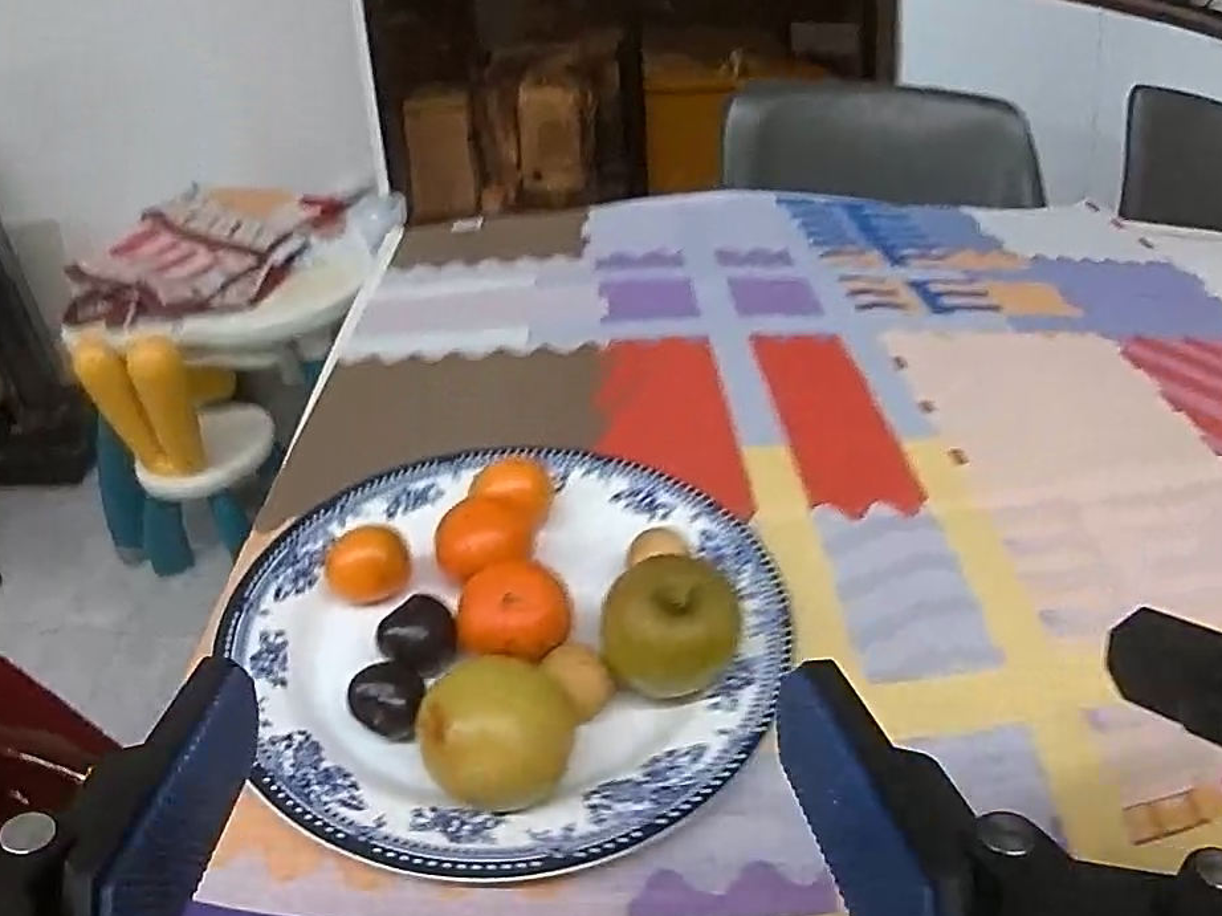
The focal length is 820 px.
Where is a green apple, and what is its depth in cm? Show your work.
Location: (669, 617)
Edges: (671, 554), (671, 699)
Apparent span = 699 − 554 = 145 px
Actual span ≈ 4.7 cm
Depth = focal length × actual span / apparent span = 820 × 4.7 / 145 = 26.6 cm
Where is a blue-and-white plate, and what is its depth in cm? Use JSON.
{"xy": [647, 760], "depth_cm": 24.5}
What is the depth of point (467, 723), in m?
0.22
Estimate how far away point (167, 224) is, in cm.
143.8
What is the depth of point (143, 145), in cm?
155.4
